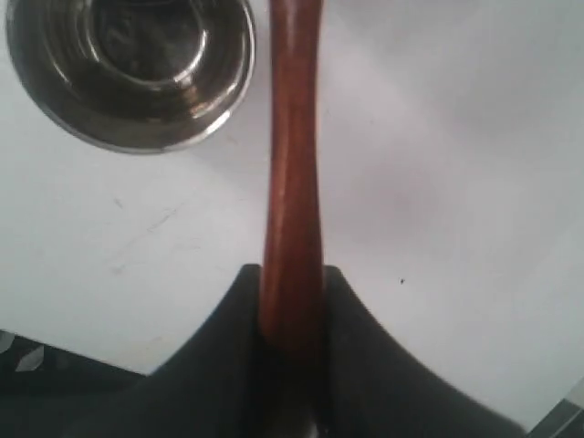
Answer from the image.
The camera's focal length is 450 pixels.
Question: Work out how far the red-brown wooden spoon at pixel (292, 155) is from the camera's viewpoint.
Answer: 9.5 centimetres from the camera.

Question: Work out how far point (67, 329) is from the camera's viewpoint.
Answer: 24.3 centimetres from the camera.

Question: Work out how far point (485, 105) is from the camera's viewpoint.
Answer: 25.9 centimetres from the camera.

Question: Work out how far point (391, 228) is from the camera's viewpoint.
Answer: 27.2 centimetres from the camera.

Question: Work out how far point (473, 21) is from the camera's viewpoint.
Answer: 24.0 centimetres from the camera.

